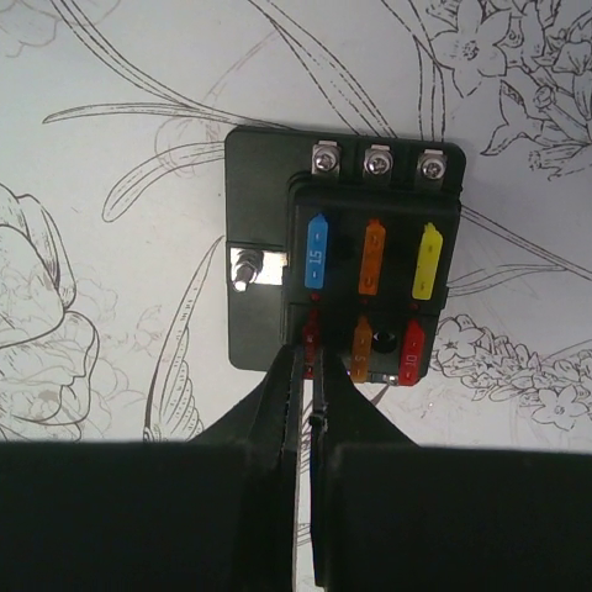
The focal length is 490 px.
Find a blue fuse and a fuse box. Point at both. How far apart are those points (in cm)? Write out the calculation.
Blue fuse: pixel (318, 227), depth ≈ 13.4 cm
Fuse box: pixel (343, 222), depth ≈ 13.7 cm
Difference in the image plane ≈ 0.7 cm
Depth difference = 13.7 − 13.4 = 0.3 cm
Distance = √(difference in the image plane² + depth difference²) = √(0.7² + 0.3²) = 0.8 cm
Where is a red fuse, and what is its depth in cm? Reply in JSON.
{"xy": [415, 336], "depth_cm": 15.0}
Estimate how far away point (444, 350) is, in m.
0.175
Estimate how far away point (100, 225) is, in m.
0.163
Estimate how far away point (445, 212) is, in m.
0.134
